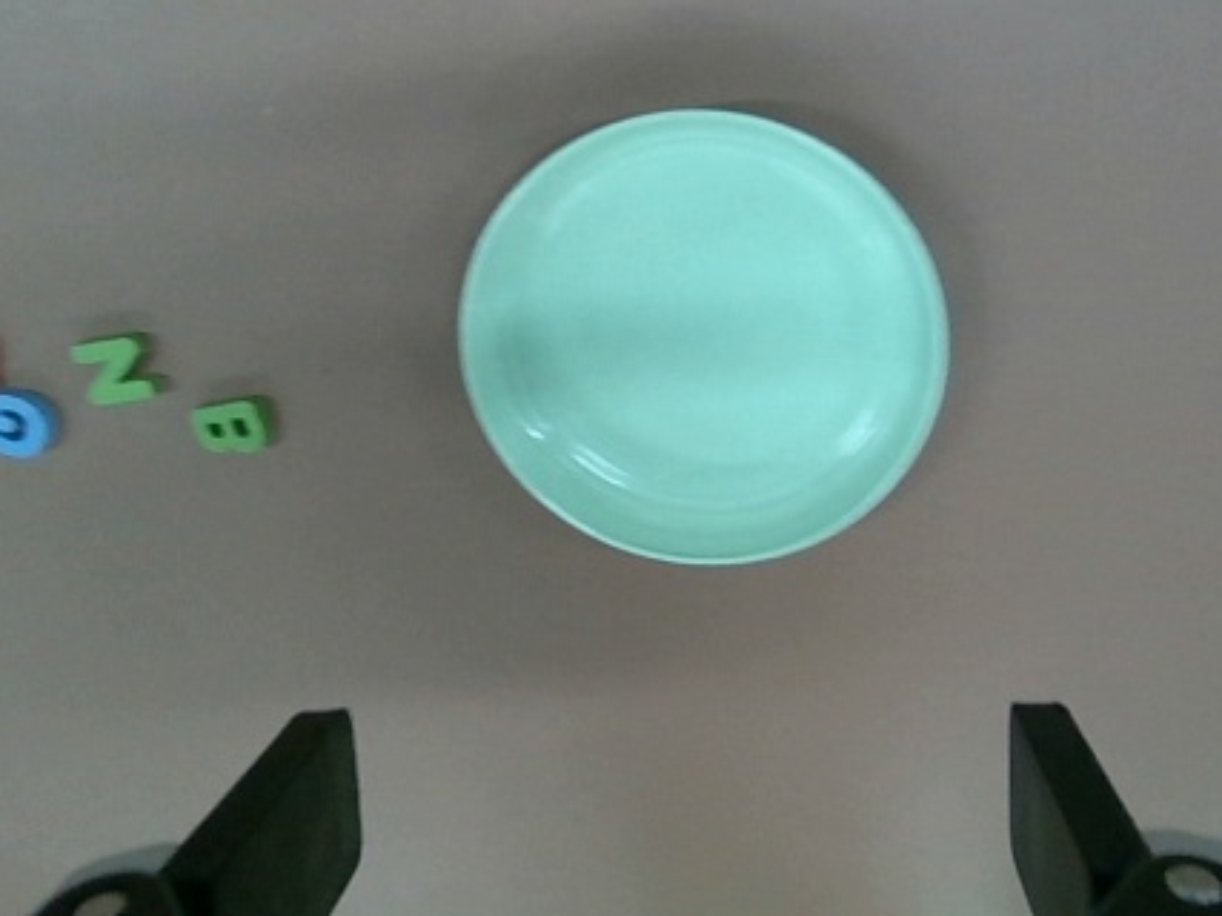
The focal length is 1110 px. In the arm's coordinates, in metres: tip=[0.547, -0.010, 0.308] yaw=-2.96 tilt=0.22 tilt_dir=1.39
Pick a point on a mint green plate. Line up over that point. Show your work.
Mint green plate: pixel (702, 330)
Going straight down, the gripper lands at: (779, 230)
Gap right in the picture ≈ -0.033 m
Gap up in the picture ≈ -0.044 m
Picture right, in the arm's axes = (cos(yaw), sin(yaw)) = (cos(-2.96), sin(-2.96)) = (-0.984, -0.181)
Picture up, in the arm's axes = (-sin(yaw), cos(yaw)) = (0.181, -0.984)
Move = gap right × picture right + gap up × picture up = -0.033 × (-0.984, -0.181) + (-0.044) × (0.181, -0.984) = (0.025, 0.049) m
Goal = tip + move = (0.547, -0.010) + (0.025, 0.049) = (0.572, 0.039) m
Distance to move = √(0.025² + 0.049²) = 0.055 m
Lined up before moving (within 0.02 m)? 0.055 ≥ 0.02, so no
